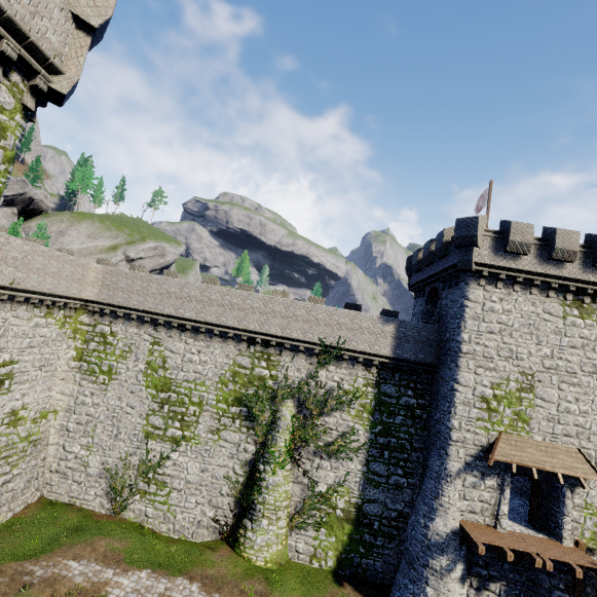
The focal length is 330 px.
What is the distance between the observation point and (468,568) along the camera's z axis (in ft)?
61.5

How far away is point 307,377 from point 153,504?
42.6 ft

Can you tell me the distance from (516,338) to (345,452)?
12505 mm

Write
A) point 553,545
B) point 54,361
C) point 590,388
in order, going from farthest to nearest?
point 54,361 > point 590,388 > point 553,545

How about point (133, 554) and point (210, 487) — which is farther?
point (210, 487)

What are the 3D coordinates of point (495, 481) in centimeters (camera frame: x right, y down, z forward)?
(1091, 1010, 1874)

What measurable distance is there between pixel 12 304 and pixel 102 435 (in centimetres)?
1033

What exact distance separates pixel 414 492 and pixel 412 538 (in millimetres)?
2736

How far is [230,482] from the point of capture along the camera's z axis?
71.9 feet

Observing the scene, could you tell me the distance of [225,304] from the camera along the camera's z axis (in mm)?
22704

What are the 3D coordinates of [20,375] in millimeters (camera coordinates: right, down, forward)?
(-16451, 4528, 19328)

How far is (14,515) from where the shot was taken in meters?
19.4

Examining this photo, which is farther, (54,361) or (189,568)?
(54,361)

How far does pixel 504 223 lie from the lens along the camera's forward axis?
65.7ft

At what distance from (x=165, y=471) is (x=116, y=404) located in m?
5.61

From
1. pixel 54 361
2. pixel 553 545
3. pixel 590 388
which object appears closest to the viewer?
pixel 553 545

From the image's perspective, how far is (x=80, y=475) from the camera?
22.2 meters

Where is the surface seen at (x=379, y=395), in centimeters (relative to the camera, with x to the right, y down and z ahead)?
(540, 642, 2228)

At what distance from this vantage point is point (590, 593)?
58.8 ft

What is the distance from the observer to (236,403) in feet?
73.7

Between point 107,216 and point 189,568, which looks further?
point 107,216

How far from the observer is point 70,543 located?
18264 mm

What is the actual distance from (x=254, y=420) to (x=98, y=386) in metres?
11.1
